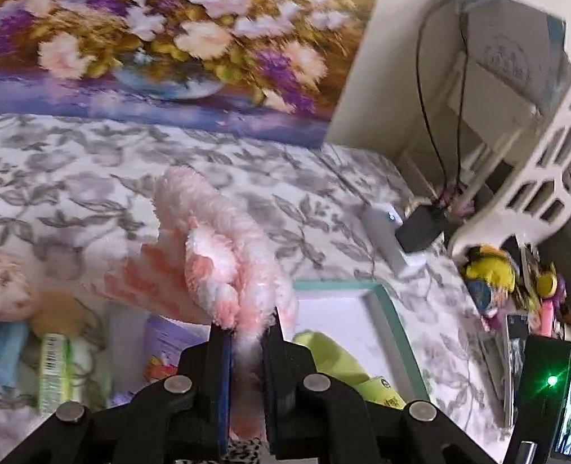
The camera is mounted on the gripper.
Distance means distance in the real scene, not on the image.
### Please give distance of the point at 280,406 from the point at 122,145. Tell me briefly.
0.449 meters or so.

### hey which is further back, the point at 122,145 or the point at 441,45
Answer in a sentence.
The point at 441,45 is more distant.

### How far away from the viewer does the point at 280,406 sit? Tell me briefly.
Looks like 0.074 meters.

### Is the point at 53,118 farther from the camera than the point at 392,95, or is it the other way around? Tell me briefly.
the point at 392,95

